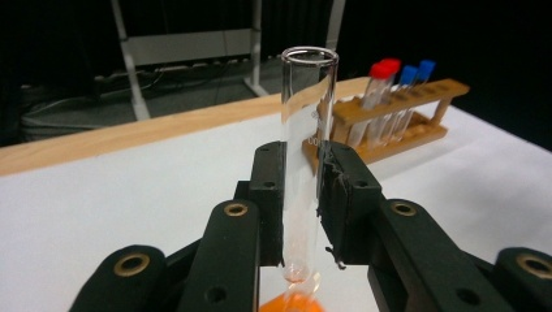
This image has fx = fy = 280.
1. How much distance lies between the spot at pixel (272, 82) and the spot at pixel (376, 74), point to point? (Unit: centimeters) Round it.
About 185 centimeters apart.
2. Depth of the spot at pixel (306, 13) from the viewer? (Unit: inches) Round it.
About 94 inches from the camera.
